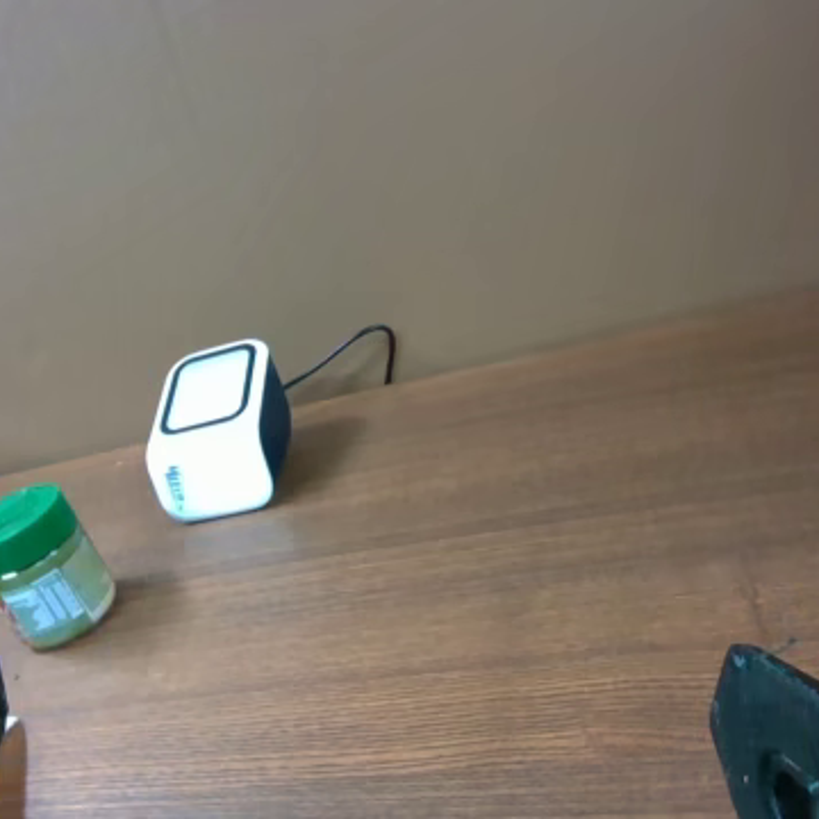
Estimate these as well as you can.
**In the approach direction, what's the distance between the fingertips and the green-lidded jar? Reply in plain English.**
The green-lidded jar is 0.280 m ahead.

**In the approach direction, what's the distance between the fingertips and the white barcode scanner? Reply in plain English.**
The white barcode scanner is 0.400 m ahead.

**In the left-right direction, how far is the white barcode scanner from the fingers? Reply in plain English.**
I'd say 0.100 m left.

